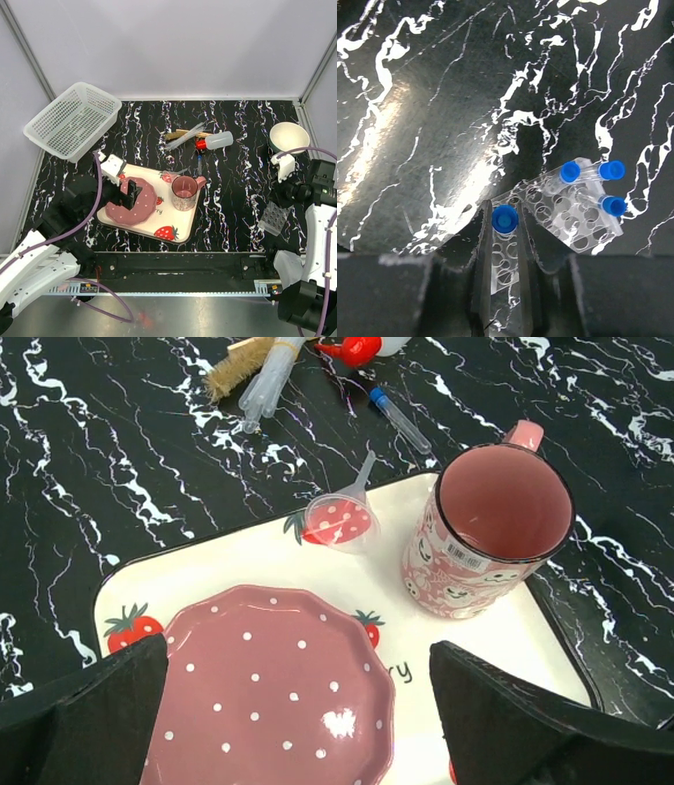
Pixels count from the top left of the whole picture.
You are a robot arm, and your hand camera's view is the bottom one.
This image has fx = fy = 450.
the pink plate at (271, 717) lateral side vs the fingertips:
Left
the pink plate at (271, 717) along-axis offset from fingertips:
62mm
